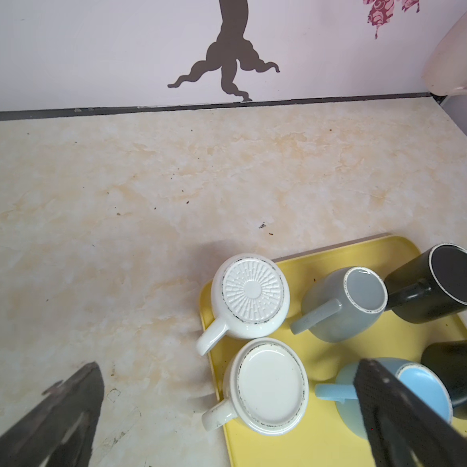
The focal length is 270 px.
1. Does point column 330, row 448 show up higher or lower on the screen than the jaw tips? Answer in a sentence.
In the frame, point column 330, row 448 appears lower than the jaw tips.
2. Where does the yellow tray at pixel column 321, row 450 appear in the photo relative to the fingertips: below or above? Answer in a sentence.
In the photo, the yellow tray at pixel column 321, row 450 is below the fingertips.
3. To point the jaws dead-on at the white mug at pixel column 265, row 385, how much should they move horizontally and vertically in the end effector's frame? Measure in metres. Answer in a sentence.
Move 0.038 meters to the right and 0.165 meters down.
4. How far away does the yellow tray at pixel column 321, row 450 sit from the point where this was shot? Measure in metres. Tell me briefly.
Close to 0.314 meters.
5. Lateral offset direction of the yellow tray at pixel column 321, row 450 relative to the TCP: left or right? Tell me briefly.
Right, judging by the image.
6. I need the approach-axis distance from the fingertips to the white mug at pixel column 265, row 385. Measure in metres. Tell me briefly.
Estimated 0.111 meters.
